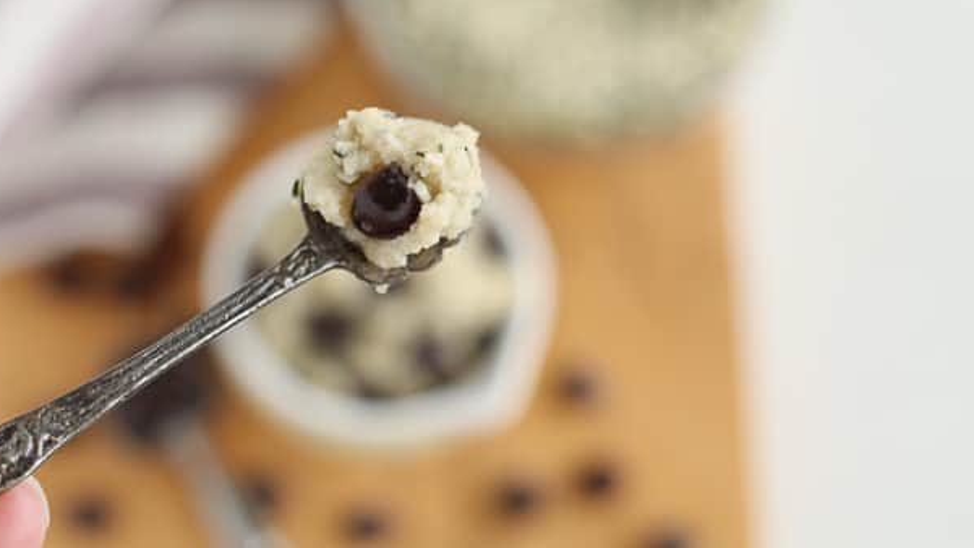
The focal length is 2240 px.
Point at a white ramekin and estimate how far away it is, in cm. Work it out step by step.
Position in the image: (402, 412)
Opposite edges: (201, 289), (542, 357)
Size in pixels = √((542 − 201)² + (357 − 289)²) = 348 px
Physical size ≈ 8.0 cm
Depth = focal length × physical size / size in pixels = 2240 × 8.0 / 348 = 51.5 cm
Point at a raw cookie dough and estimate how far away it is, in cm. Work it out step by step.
Position in the image: (393, 320)
Opposite edges: (256, 320), (506, 316)
Size in pixels = √((506 − 256)² + (320 − 316)²) = 250 px
Physical size ≈ 5.8 cm
Depth = focal length × physical size / size in pixels = 2240 × 5.8 / 250 = 52.0 cm
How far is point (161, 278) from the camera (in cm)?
54.9
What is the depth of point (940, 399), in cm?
58.8
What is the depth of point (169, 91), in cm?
54.4
